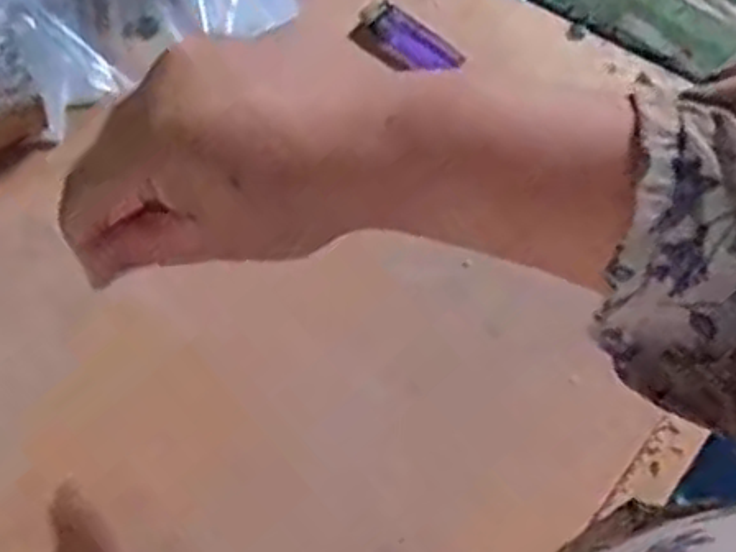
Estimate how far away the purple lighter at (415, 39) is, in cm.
65.8
